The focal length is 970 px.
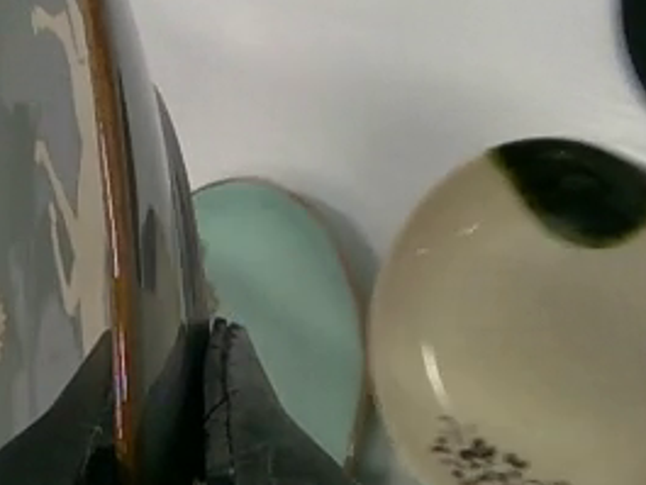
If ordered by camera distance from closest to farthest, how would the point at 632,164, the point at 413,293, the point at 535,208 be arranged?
the point at 632,164
the point at 535,208
the point at 413,293

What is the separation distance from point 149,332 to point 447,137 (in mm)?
323

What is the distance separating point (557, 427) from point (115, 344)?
28.8 cm

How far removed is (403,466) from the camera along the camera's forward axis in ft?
1.366

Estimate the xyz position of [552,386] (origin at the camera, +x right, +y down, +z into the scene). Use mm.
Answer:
(85, 54, 375)

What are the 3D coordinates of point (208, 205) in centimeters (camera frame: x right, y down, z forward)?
(-6.1, -1.9, 50.7)

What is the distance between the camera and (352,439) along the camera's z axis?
428 millimetres

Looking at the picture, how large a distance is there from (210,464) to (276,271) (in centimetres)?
39.1

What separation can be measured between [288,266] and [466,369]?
11.2 centimetres

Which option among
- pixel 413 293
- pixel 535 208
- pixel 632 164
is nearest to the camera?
pixel 632 164

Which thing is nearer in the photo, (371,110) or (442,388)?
(442,388)

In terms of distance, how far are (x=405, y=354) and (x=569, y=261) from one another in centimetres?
8.4

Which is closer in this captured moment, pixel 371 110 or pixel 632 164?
pixel 632 164

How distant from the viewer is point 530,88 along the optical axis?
39.8 centimetres

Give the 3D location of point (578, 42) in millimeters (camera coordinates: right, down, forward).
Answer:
(99, -78, 385)

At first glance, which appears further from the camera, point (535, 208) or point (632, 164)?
point (535, 208)

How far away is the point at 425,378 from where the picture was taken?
415mm

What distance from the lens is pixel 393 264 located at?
422 mm

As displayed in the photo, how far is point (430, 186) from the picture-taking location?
42.6cm

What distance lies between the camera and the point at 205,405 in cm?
12.2

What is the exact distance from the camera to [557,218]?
0.379m

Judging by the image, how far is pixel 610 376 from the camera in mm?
360

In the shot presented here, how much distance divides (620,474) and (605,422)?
18 mm
